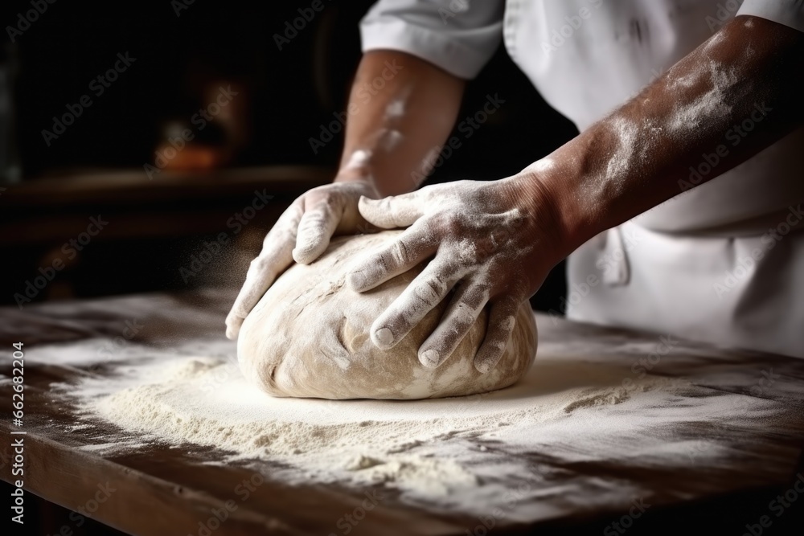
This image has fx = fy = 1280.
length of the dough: 26.0 centimeters
